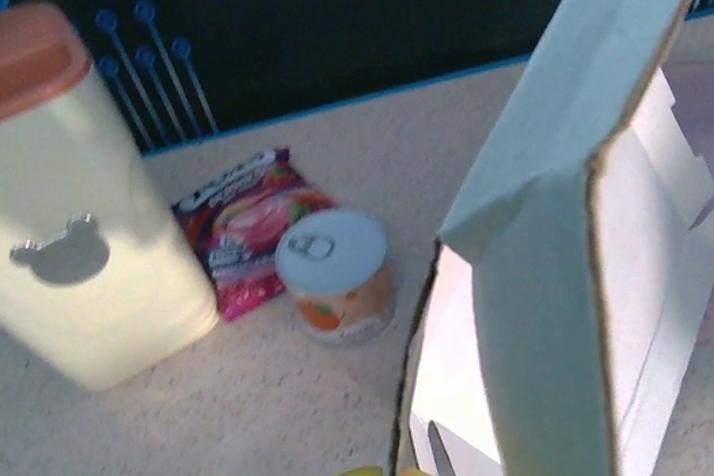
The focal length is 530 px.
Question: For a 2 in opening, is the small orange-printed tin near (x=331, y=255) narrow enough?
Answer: Nope.

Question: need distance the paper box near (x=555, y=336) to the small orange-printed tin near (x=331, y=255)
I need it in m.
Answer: 0.296

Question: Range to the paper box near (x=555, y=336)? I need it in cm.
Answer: 6.0

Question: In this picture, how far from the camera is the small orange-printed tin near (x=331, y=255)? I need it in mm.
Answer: 349

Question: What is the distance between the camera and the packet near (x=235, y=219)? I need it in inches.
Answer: 16.6

